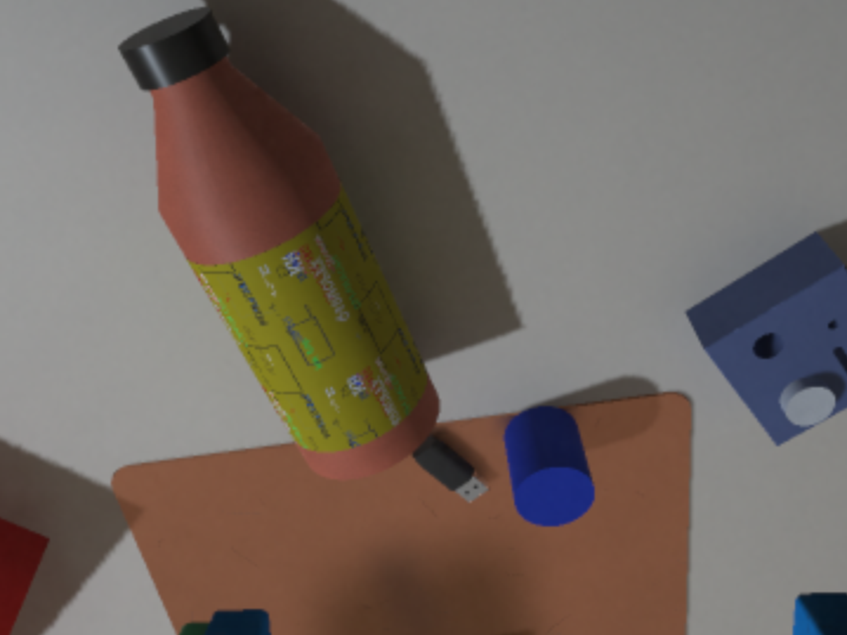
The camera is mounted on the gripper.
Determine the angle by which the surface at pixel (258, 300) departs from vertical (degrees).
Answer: 79
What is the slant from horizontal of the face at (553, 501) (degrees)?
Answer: 0
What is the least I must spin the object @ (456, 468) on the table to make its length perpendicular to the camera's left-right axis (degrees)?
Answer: 39
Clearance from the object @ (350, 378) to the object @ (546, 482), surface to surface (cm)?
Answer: 5
